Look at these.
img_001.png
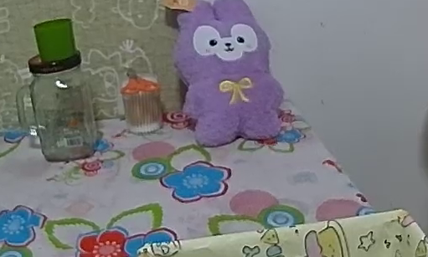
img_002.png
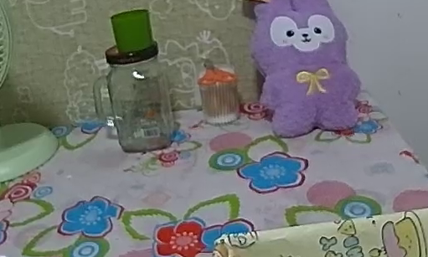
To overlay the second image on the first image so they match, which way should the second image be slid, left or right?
left
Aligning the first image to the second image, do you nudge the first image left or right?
right
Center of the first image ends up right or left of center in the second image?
right
